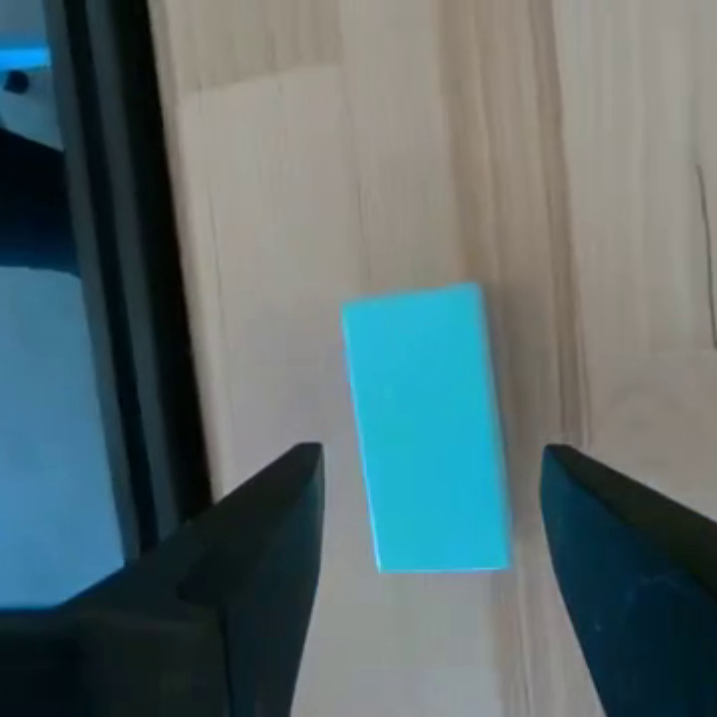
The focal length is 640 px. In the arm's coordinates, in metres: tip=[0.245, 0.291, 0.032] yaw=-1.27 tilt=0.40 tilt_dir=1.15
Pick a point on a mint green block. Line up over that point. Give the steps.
Mint green block: at (425, 457)
Going straight down, the gripper lands at: (459, 447)
Offset right in the image ≈ -0.007 m
Offset up in the image ≈ -0.003 m
Image right, in the arm's axes = (cos(yaw), sin(yaw)) = (cos(-1.27), sin(-1.27)) = (0.296, -0.955)
Image up, in the arm's axes = (-sin(yaw), cos(yaw)) = (0.955, 0.296)
Move = offset right × image right + offset up × image up = -0.007 × (0.296, -0.955) + (-0.003) × (0.955, 0.296) = (-0.005, 0.006) m
Goal = tip + move = (0.245, 0.291) + (-0.005, 0.006) = (0.240, 0.297) m
Distance to move = √((-0.005)² + 0.006²) = 0.008 m
Lined up already (within 0.02 m)? 0.008 < 0.02, so yes
